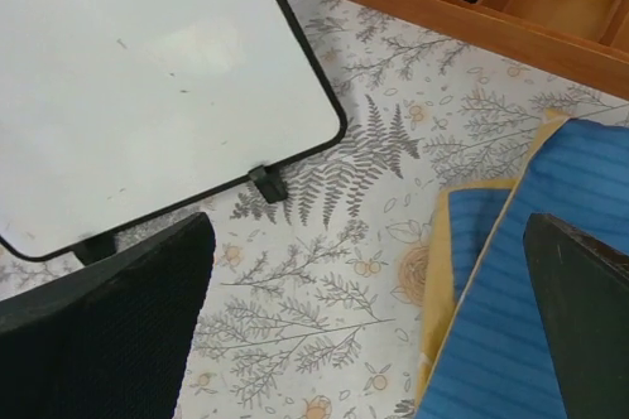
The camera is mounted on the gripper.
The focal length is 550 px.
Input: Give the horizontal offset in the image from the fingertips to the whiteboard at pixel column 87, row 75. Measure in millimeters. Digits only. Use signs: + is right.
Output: -188
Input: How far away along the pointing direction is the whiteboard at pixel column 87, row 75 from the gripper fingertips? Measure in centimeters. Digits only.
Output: 19
